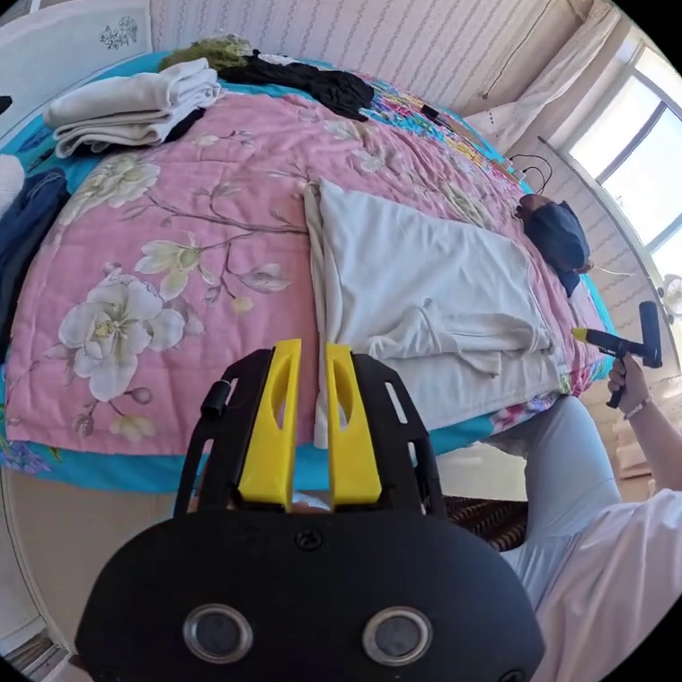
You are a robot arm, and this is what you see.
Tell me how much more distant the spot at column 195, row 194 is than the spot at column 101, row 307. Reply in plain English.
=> It's 9.9 cm farther away.
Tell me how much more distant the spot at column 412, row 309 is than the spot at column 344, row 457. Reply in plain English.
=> It's 26.6 cm farther away.
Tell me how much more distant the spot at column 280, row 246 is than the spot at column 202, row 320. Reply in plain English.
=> It's 7.1 cm farther away.
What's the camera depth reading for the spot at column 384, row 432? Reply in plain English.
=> Close to 7.8 cm.
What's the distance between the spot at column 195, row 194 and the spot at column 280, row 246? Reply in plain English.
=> 15.9 cm or so.
